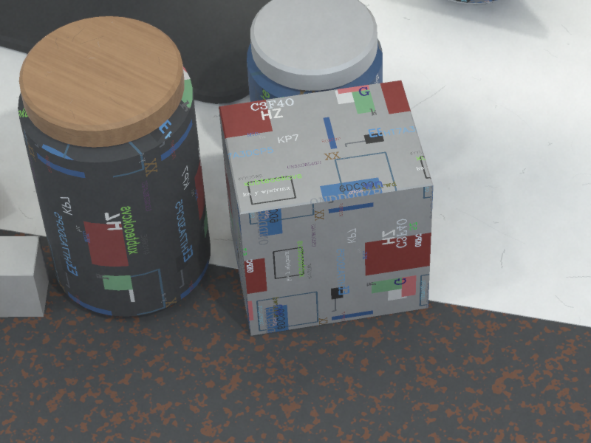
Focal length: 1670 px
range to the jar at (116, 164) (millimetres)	794
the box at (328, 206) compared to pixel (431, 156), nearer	box at (328, 206)
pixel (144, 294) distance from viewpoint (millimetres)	871
